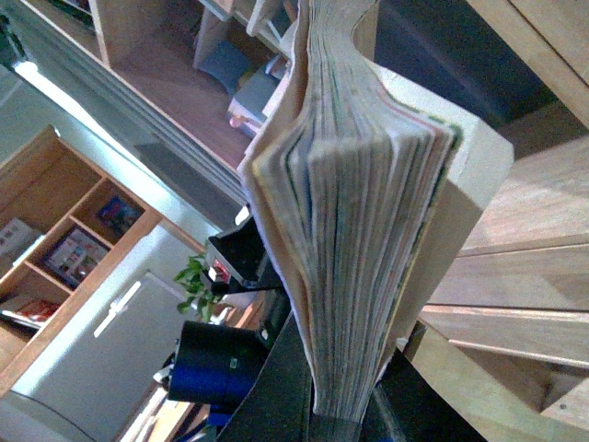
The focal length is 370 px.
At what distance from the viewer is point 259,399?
2.51 inches

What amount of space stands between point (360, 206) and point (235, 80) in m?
0.838

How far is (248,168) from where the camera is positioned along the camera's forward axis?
61 mm

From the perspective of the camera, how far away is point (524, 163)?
570 millimetres

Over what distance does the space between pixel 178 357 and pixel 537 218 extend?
18.04 inches

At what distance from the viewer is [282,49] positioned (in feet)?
1.730

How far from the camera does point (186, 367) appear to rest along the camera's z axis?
0.259 meters

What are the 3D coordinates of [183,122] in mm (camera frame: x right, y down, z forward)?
(-243, -226, 802)

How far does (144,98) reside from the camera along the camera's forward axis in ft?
2.597

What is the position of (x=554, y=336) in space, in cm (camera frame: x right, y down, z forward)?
(43.5, 18.7, 60.7)

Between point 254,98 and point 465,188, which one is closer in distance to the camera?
point 465,188

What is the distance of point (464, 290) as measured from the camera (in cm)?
66.1

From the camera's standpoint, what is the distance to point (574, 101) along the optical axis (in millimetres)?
291

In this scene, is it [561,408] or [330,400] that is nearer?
[330,400]

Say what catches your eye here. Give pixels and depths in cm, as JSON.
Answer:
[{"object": "thin white paperback", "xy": [354, 231], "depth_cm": 6.1}]

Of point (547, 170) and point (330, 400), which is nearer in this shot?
point (330, 400)

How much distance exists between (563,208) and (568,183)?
46 millimetres
